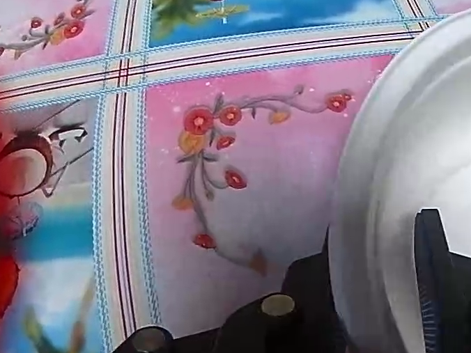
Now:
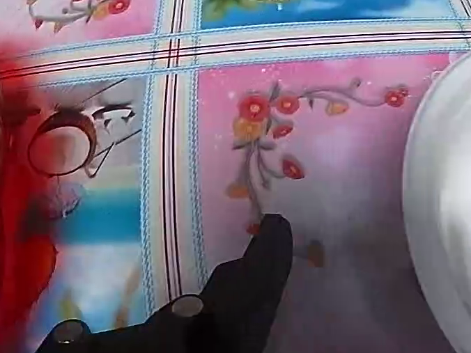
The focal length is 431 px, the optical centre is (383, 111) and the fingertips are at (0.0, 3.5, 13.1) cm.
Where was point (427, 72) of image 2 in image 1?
[371, 75]
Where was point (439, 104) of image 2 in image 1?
[381, 103]
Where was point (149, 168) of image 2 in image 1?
[100, 185]
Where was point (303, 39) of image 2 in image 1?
[247, 50]
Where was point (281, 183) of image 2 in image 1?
[224, 193]
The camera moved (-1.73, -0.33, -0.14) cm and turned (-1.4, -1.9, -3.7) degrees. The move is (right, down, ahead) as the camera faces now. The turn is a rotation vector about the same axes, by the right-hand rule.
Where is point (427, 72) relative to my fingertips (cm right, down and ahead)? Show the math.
Same point in image 1: (371, 75)
Lens distortion: small
With the camera's turn undone = (371, 75) rotated by (1.4, 1.9, 3.7) degrees = (388, 64)
Shift in x = 388 - 427 = -39 px
Pixels from centre = 388 - 383 = 5 px
Depth = (focal length * move right - pixels from centre * move ahead) / shift = (431 * (-1.73) - 5 * (-0.14)) / (-39) = (-745.63 - (-0.7)) / (-39) = -744.93 / (-39) = 19.1 cm
Right of the camera = (x - centre x) * depth / focal length = (427 - 383) * 19.1 / 431 = 1.9 cm
Down from the camera = (y - centre y) * depth / focal length = (72 - 111) * 19.1 / 431 = -1.7 cm
Offset = (right, down, depth) - fingertips = (1.9, -1.7, 19.1) - (0.0, 3.5, 13.1) = (1.9, -5.2, 6.0) cm
Between the fingers? no
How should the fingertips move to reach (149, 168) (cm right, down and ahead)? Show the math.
Same point in image 1: (100, 185)
Lens distortion: too large to triangulate
Depth ~ 13.8 cm
Right of the camera ~ -8.4 cm
Down from the camera ~ 2.1 cm
Offset = (right, down, depth) - fingertips = (-8.4, 2.1, 13.8) - (0.0, 3.5, 13.1) = (-8.4, -1.4, 0.7) cm
Between the fingers? no
